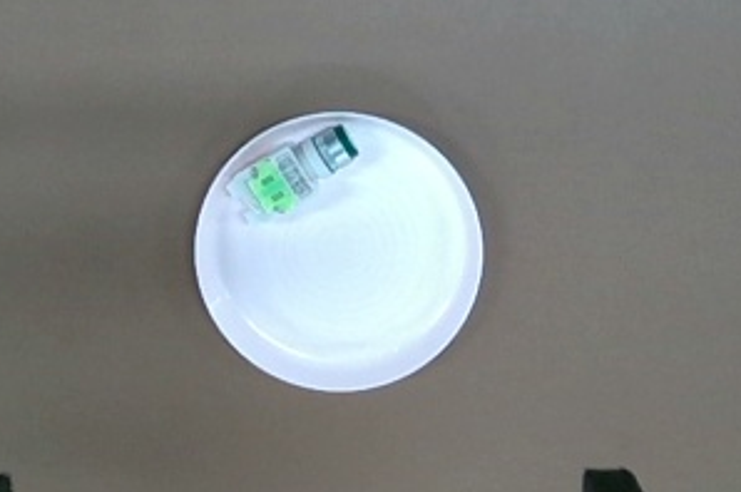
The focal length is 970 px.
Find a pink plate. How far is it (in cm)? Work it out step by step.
Location: (386, 321)
Opposite edges: (195, 252), (483, 252)
Size in pixels = 483 − 195 = 288 px
True size ≈ 18.6 cm
Distance = focal length × true size ÷ size in pixels = 970 × 18.6 ÷ 288 = 62.6 cm
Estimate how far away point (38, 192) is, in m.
0.63
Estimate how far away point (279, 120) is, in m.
0.62
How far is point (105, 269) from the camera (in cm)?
63.7
